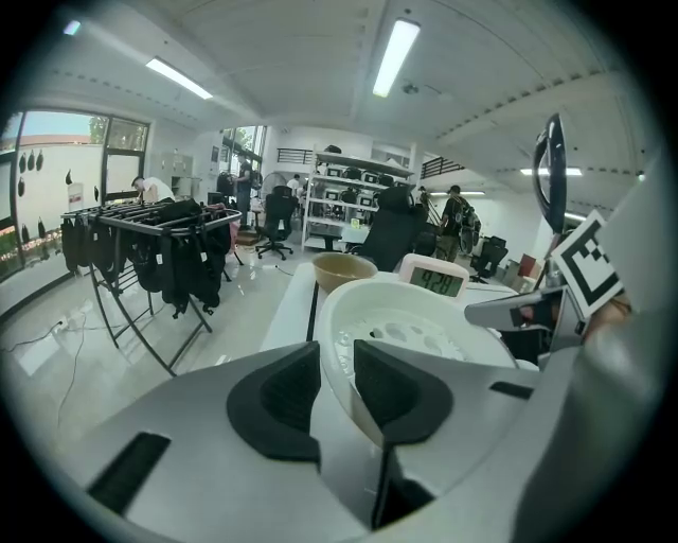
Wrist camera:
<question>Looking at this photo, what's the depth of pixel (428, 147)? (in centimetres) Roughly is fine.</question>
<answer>275cm.</answer>
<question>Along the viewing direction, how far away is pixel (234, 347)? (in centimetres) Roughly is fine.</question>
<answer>98cm.</answer>
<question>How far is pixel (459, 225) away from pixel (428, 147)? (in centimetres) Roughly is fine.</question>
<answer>197cm.</answer>
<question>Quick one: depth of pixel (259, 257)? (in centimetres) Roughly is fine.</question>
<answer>236cm.</answer>
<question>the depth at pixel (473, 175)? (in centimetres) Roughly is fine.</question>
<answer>355cm.</answer>
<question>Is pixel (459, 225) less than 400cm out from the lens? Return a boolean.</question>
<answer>True</answer>
